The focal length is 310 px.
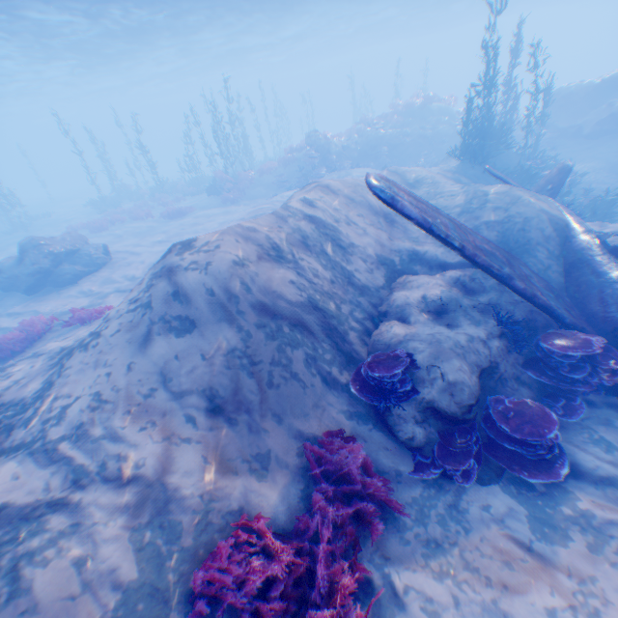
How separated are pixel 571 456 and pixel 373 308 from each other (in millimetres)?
4599

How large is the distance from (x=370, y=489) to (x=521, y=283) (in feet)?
17.2

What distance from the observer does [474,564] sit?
4383mm

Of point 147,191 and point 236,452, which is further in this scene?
point 147,191

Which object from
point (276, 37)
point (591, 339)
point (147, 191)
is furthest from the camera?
point (276, 37)

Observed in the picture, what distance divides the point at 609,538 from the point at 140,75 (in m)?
59.6

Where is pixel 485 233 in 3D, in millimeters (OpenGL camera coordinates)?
(5204, 2238, -9125)

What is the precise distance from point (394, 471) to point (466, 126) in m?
16.4

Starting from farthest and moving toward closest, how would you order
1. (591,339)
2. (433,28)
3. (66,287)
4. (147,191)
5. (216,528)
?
(433,28), (147,191), (66,287), (591,339), (216,528)

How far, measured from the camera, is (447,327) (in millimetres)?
6715

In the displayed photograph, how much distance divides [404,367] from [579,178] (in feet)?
60.6

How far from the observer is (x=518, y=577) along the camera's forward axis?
425 centimetres

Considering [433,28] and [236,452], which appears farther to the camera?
[433,28]

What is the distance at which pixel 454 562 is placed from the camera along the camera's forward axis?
14.4ft

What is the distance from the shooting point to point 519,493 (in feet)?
16.9

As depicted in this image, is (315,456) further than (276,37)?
No

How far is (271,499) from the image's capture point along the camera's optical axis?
4555 mm

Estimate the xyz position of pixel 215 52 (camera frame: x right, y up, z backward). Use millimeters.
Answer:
(-11478, 31580, -38062)

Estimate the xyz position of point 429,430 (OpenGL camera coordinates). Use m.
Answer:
(2.19, -2.21, -5.64)

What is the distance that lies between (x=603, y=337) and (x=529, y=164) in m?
12.7

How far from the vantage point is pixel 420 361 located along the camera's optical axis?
19.4 ft

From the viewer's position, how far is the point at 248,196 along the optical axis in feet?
80.1

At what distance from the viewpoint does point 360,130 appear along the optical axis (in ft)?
90.6
